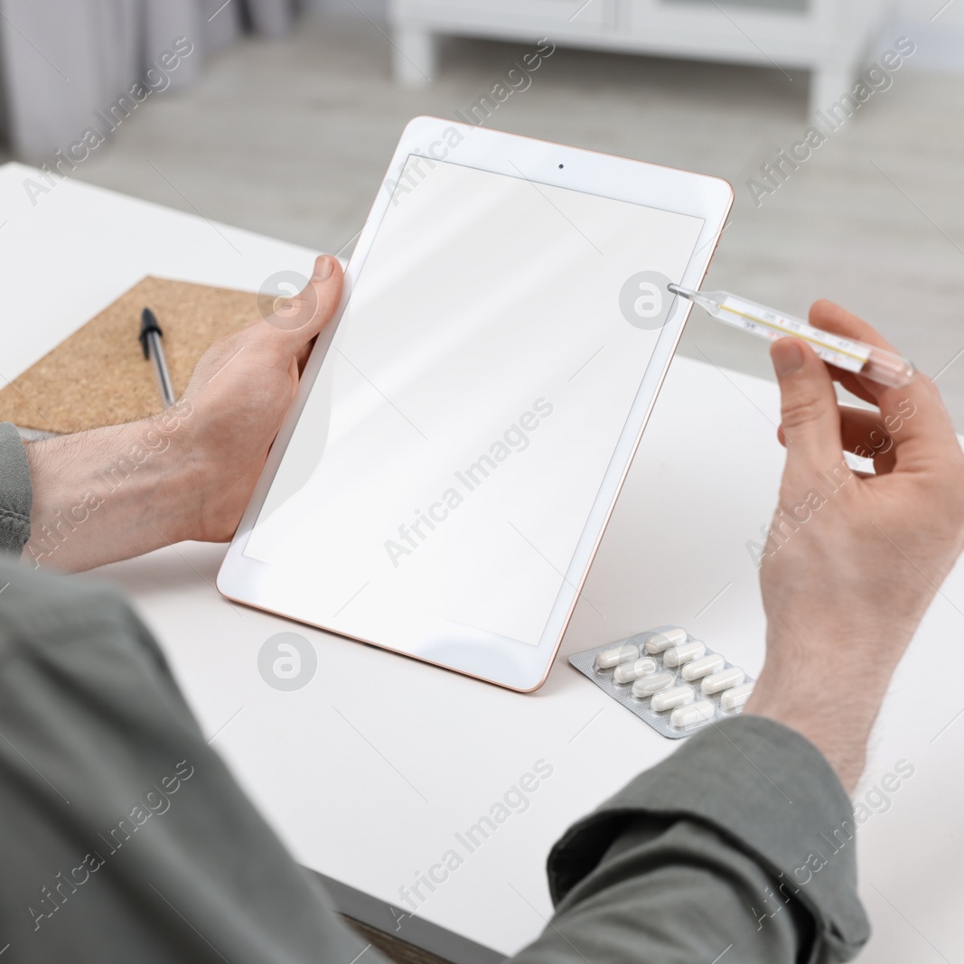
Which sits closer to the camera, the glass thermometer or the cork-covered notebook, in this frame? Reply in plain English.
The glass thermometer is in front.

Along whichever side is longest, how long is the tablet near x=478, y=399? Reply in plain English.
About 25 centimetres.

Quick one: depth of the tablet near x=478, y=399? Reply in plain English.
That's 93 centimetres.

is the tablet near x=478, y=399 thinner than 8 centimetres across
No

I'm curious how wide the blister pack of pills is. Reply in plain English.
Best guess: 5 centimetres.

